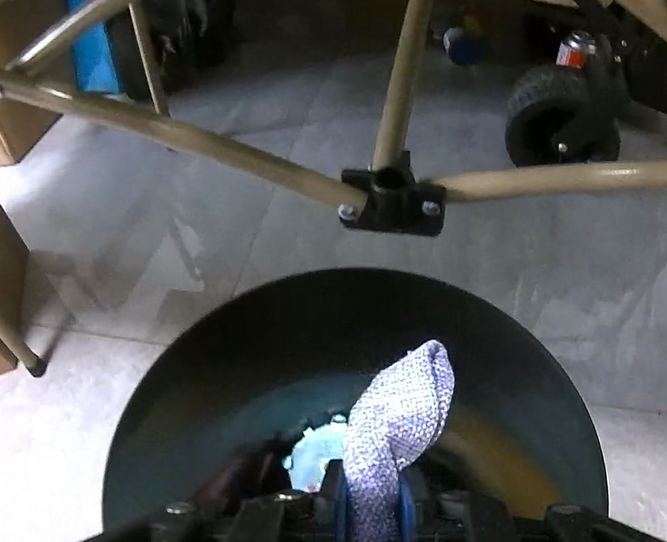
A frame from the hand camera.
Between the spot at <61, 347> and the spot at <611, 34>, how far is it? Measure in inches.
32.0 inches
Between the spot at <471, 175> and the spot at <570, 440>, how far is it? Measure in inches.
5.3 inches
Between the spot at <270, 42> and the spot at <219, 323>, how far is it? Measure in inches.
38.6 inches
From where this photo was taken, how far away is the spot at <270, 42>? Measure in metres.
1.064 metres
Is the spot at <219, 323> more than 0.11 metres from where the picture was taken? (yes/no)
yes
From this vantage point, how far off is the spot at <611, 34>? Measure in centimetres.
55.5 centimetres
